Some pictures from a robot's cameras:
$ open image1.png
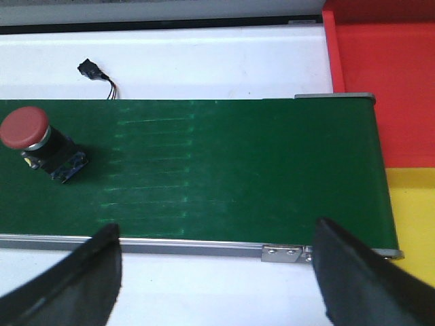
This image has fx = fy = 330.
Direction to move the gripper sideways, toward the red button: left.
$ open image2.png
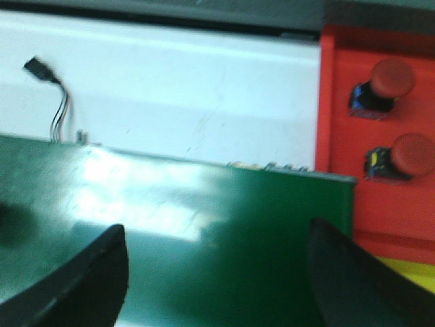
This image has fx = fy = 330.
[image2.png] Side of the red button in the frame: right.
